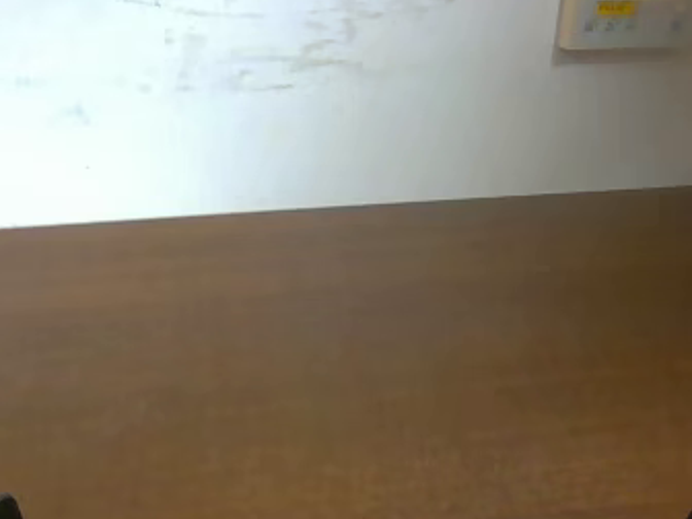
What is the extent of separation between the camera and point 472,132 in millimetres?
630

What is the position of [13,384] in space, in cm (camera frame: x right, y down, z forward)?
(-19.9, 7.5, 39.7)

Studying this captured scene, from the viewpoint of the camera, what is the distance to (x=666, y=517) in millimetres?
305

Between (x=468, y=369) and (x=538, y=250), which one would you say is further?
(x=538, y=250)

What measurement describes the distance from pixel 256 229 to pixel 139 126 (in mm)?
131

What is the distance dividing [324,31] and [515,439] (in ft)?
1.225

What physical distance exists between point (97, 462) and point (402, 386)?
0.570 feet

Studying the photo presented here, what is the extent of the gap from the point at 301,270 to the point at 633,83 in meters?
0.368

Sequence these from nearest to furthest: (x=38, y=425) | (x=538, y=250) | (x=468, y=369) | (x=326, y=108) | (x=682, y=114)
(x=38, y=425) → (x=468, y=369) → (x=538, y=250) → (x=326, y=108) → (x=682, y=114)

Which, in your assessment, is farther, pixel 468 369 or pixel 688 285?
pixel 688 285

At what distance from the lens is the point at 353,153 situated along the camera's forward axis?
24.37 inches

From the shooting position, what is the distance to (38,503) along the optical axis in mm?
314

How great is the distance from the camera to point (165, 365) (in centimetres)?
41.4

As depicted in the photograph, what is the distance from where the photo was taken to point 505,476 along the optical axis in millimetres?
330

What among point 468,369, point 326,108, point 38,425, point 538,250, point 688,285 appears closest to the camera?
point 38,425

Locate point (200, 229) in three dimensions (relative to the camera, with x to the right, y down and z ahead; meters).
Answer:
(-0.127, -0.026, 0.594)

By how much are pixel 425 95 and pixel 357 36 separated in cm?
8.1

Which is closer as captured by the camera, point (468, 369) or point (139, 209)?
point (468, 369)

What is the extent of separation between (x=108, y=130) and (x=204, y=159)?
0.272ft

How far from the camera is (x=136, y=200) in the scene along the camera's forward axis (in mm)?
604

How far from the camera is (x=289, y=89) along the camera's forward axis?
0.583 metres

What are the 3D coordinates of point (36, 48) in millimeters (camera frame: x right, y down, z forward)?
(-243, -165, 536)

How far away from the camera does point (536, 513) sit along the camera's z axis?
1.011 feet
